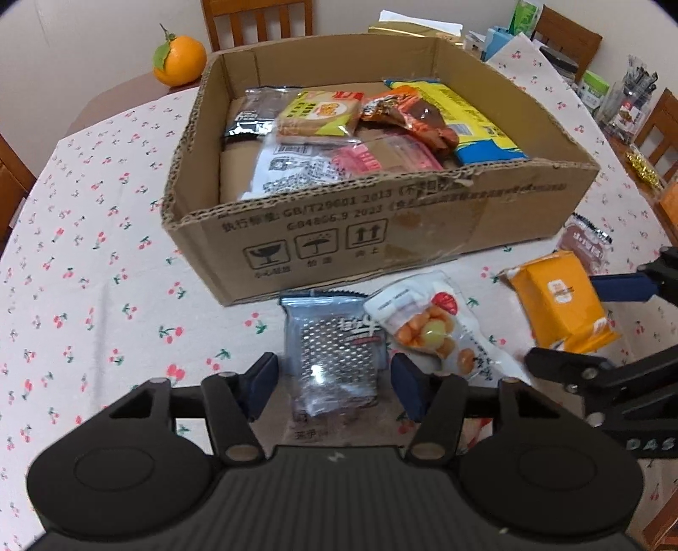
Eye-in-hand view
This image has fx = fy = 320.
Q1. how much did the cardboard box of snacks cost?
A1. can't tell from a photo

Q2. How far do you reckon the surface at x=540, y=213 is from the silvery foil snack packet @ x=335, y=356? Reply in plain English.
A2. The distance from the surface at x=540, y=213 to the silvery foil snack packet @ x=335, y=356 is 154 millimeters.

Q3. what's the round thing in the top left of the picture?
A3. an orange with a leaf

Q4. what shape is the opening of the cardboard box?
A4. it's roughly rectangular.

Q5. Estimate the distance from the camera to the surface at x=132, y=160. Reply in plain English.
A5. The surface at x=132, y=160 has a depth from the camera of 259 millimeters.

Q6. farther from camera: the surface at x=226, y=122 than the silvery foil snack packet @ x=335, y=356?
A6. yes

Q7. The surface at x=117, y=314 vs the surface at x=190, y=202, which is nearer the lens? Reply in plain English.
A7. Comparing the surface at x=117, y=314 with the surface at x=190, y=202, the nearer to the camera is the surface at x=190, y=202.

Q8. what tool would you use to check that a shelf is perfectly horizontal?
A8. a spirit level

